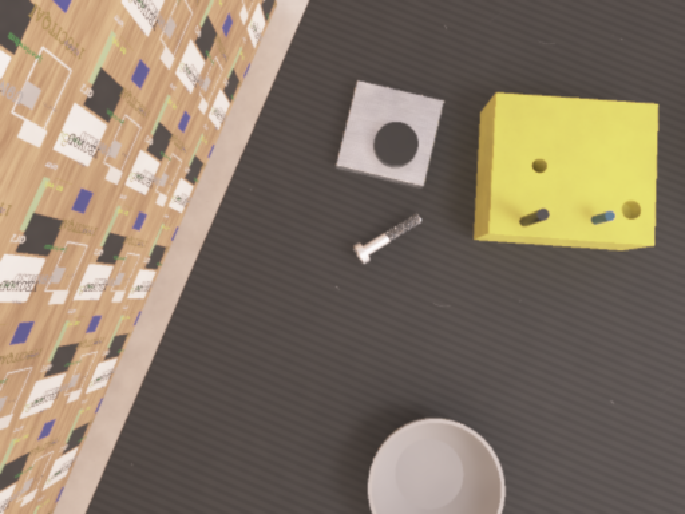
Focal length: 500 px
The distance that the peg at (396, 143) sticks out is 0.9 centimetres.
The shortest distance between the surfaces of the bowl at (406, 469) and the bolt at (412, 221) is 14.1 centimetres.
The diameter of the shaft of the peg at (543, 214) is 0.9 centimetres.
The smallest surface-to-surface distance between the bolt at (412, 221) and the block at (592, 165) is 5.0 centimetres.
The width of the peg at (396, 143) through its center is 4.0 centimetres.
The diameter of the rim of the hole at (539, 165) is 1.3 centimetres.
